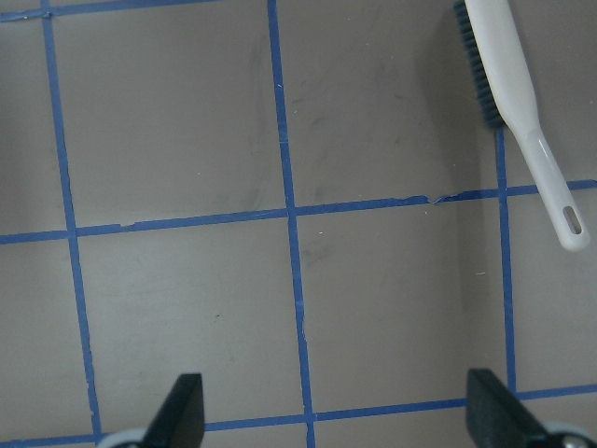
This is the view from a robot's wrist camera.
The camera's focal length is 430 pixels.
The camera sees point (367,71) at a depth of 19 in.
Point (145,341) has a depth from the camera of 19 in.
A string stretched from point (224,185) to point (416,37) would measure 10 in.
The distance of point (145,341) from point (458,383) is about 14 in.
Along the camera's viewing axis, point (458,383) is 20 in out.
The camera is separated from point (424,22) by 19 in.
